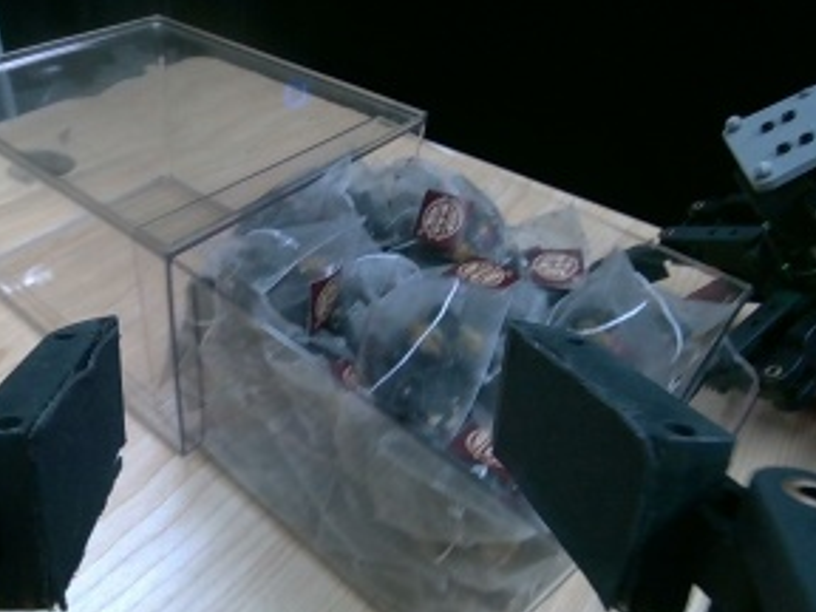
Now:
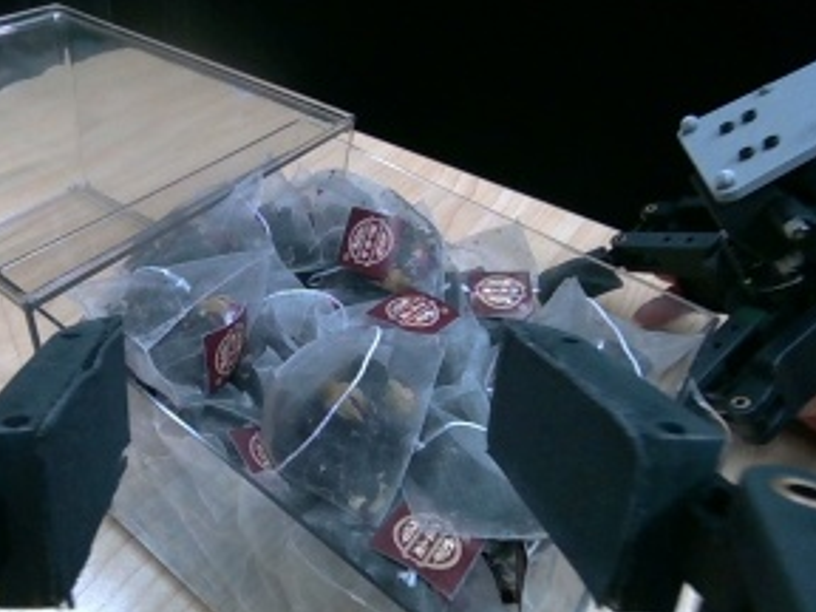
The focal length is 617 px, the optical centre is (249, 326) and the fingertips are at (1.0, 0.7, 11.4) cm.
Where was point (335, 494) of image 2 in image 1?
[417, 413]
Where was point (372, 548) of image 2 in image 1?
[449, 451]
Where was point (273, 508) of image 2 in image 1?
[370, 414]
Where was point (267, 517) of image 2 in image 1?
[363, 423]
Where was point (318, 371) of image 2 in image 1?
[403, 314]
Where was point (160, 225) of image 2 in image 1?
[263, 200]
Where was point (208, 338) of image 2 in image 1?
[313, 286]
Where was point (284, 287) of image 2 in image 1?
[370, 253]
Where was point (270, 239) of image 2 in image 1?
[356, 214]
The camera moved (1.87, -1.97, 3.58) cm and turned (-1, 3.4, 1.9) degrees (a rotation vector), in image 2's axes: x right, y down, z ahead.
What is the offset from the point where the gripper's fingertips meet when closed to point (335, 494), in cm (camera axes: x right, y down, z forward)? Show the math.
Match in image 1: (417, 413)
Lens distortion: small
Without the rotation = (417, 413) rotated by (1, -3.4, -1.9) degrees = (380, 396)
Parallax in y = 396 - 494 = -98 px
Pixels from centre = 396 - 326 = 70 px
Depth = (focal length * move down - pixels from centre * move ahead) / parallax = (617 * (-1.97) - 70 * 3.58) / (-98) = (-1215.49 - 250.6) / (-98) = -1466.09 / (-98) = 15.0 cm
Right of the camera = (x - centre x) * depth / focal length = (335 - 249) * 15.0 / 617 = 2.1 cm
Down from the camera = (y - centre y) * depth / focal length = (494 - 326) * 15.0 / 617 = 4.1 cm
Offset = (right, down, depth) - fingertips = (2.1, 4.1, 15.0) - (1.0, 0.7, 11.4) = (1.1, 3.4, 3.6) cm
Is that point where the fingertips would close? no
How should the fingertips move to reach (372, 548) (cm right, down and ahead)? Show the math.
Match in image 1: (449, 451)
Lens distortion: small
Without the rotation = (449, 451) rotated by (1, -3.4, -1.9) degrees = (412, 432)
Parallax in y = 432 - 548 = -116 px
Pixels from centre = 432 - 326 = 106 px
Depth = (focal length * move down - pixels from centre * move ahead) / parallax = (617 * (-1.97) - 106 * 3.58) / (-116) = (-1215.49 - 379.48) / (-116) = -1594.97 / (-116) = 13.7 cm
Right of the camera = (x - centre x) * depth / focal length = (372 - 249) * 13.7 / 617 = 2.7 cm
Down from the camera = (y - centre y) * depth / focal length = (548 - 326) * 13.7 / 617 = 4.9 cm
Offset = (right, down, depth) - fingertips = (2.7, 4.9, 13.7) - (1.0, 0.7, 11.4) = (1.7, 4.2, 2.3) cm
Is that point where the fingertips would close? no
